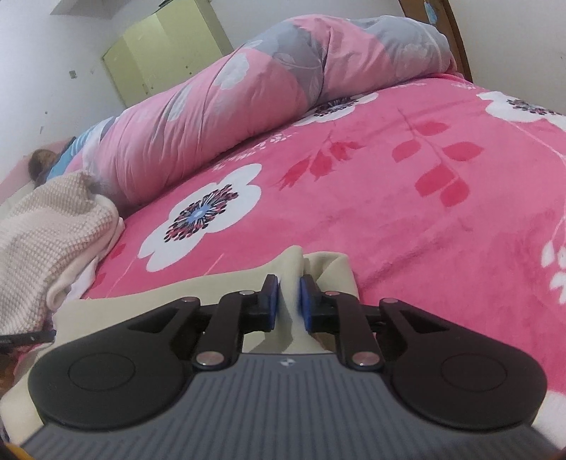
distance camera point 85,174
52.2 cm
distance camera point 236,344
6.4 cm
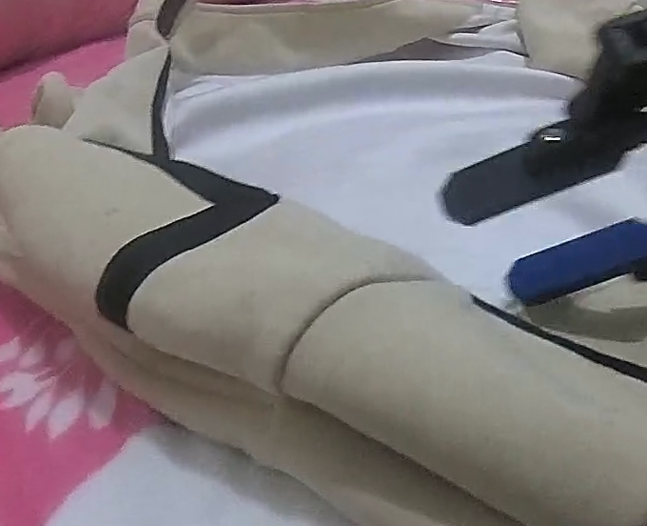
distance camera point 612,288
28.3 cm
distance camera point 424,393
16.4 cm
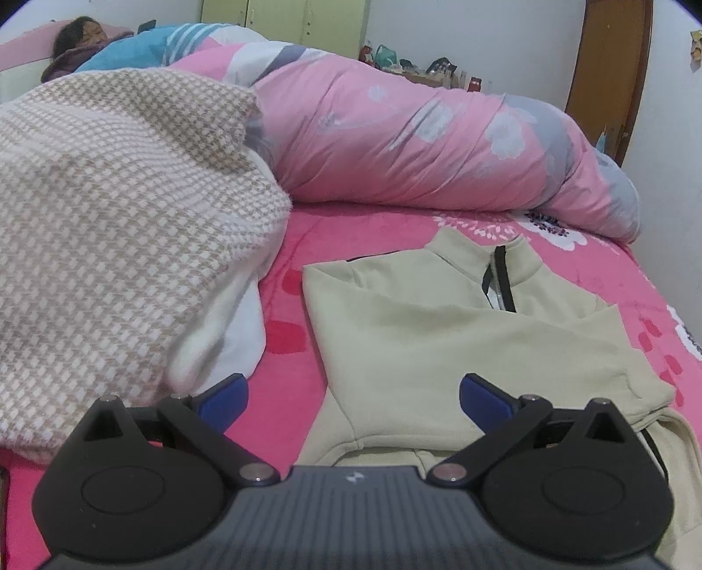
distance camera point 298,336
31.6 cm
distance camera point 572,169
58.5 cm
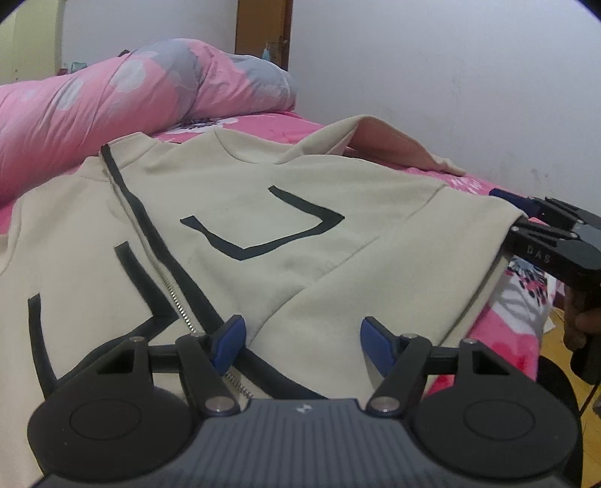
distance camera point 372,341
12.4 cm
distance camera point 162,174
36.5 cm
